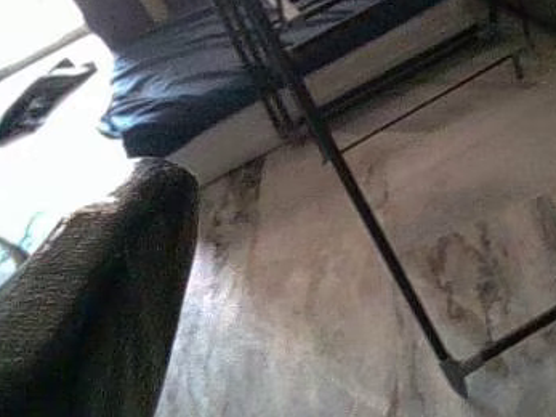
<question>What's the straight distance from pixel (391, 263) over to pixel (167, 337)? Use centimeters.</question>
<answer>~76.8 cm</answer>
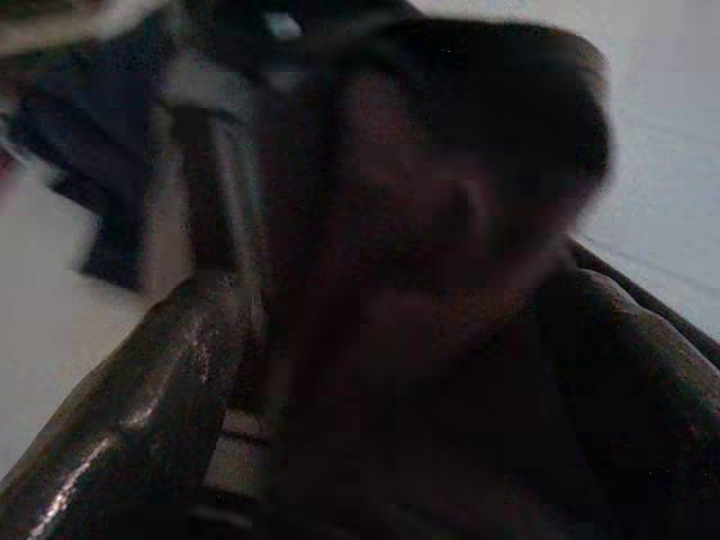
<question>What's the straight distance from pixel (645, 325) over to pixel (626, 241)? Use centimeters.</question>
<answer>~13.9 cm</answer>
